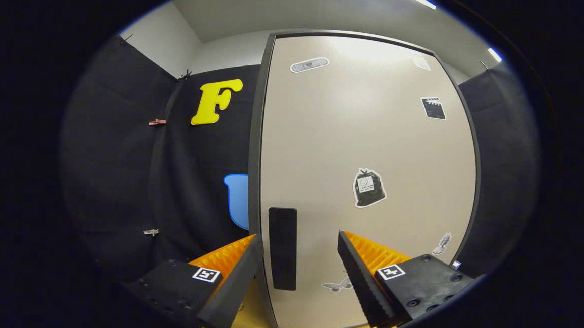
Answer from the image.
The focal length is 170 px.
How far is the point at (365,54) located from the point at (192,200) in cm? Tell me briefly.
The estimated distance from the point at (192,200) to the point at (365,54) is 95.8 cm.
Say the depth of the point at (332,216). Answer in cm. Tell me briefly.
The range from the camera to the point at (332,216) is 19.4 cm.
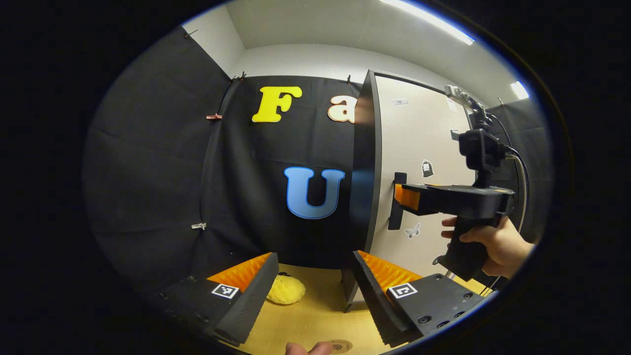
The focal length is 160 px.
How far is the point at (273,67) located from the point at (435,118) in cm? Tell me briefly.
The estimated distance from the point at (435,118) to the point at (273,67) is 115.0 cm.
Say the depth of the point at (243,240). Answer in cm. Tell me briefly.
The range from the camera to the point at (243,240) is 79.8 cm.
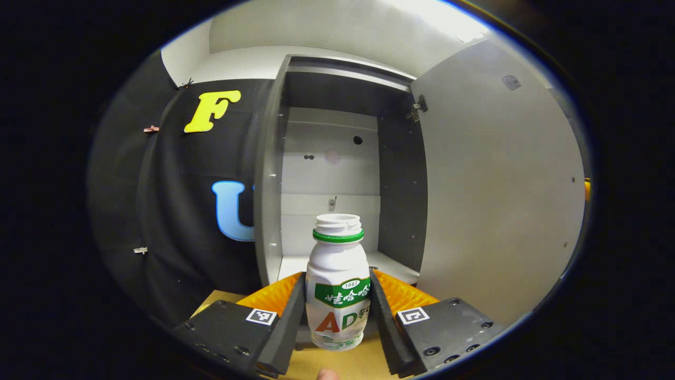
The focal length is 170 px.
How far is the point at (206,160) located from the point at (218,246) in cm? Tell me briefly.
The estimated distance from the point at (218,246) to the point at (206,160) is 38.9 cm.
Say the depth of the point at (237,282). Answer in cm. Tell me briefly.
The range from the camera to the point at (237,282) is 53.0 cm.
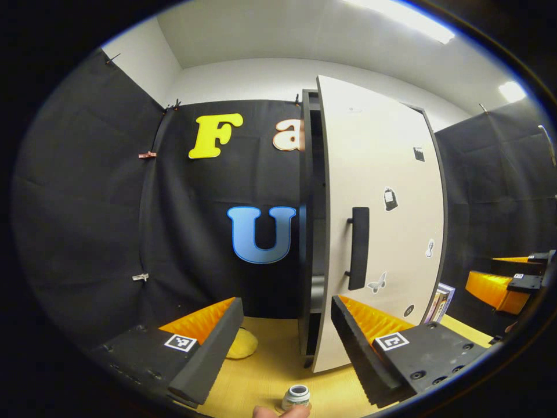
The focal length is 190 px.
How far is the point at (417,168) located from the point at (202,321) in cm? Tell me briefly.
The estimated distance from the point at (202,321) to the point at (417,168) is 46.5 cm.
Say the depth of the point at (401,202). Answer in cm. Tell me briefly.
The range from the camera to the point at (401,202) is 30.5 cm.
